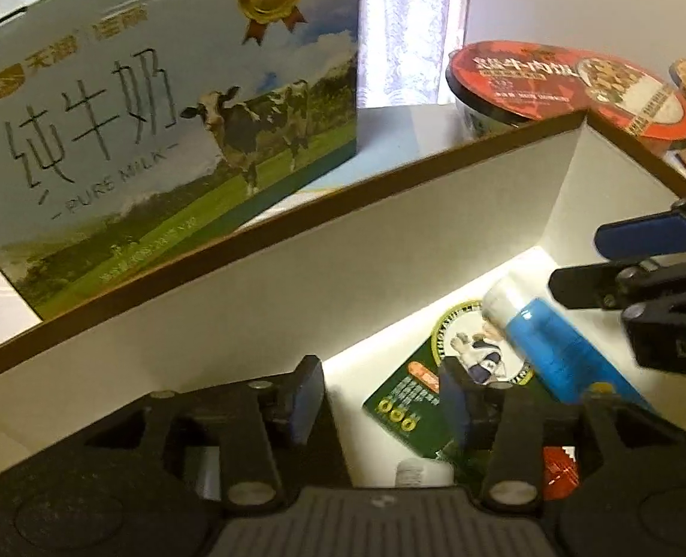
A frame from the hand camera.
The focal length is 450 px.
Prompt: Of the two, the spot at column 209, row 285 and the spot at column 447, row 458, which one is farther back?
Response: The spot at column 447, row 458

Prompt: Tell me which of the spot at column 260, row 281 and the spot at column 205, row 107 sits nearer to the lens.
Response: The spot at column 260, row 281

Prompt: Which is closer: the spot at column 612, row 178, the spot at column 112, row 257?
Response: The spot at column 612, row 178

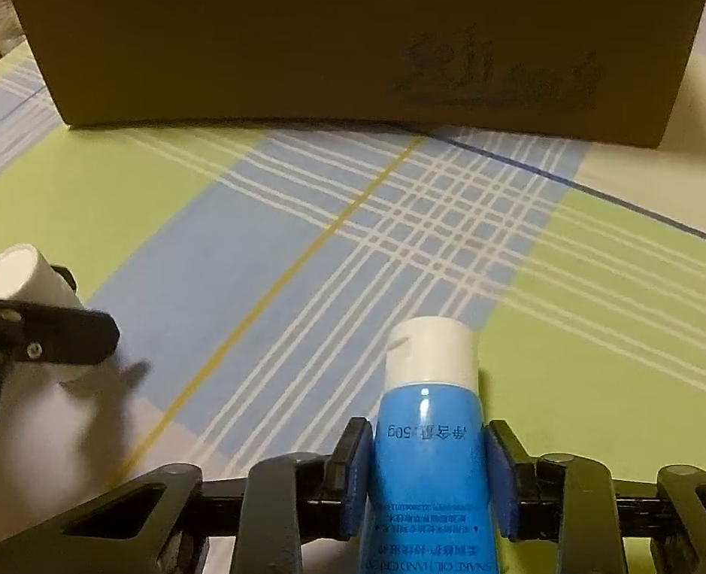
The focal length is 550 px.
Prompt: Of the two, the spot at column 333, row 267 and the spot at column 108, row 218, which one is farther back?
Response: The spot at column 108, row 218

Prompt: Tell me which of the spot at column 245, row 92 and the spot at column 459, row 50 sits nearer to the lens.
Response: The spot at column 459, row 50

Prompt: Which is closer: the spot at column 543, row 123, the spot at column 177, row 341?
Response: The spot at column 177, row 341

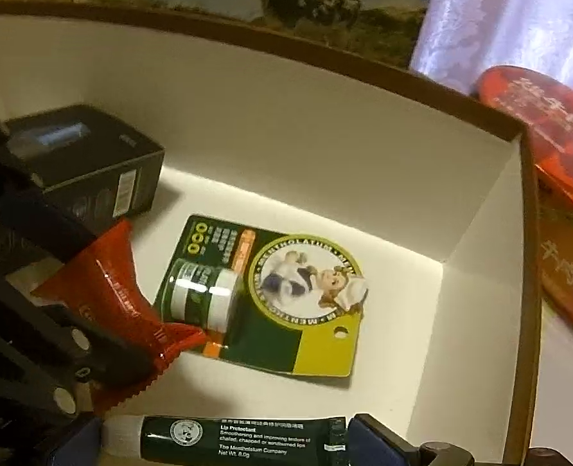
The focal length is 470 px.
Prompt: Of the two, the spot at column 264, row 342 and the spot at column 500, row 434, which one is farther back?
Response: The spot at column 264, row 342

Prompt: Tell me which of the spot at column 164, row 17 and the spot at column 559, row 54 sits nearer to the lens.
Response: The spot at column 164, row 17

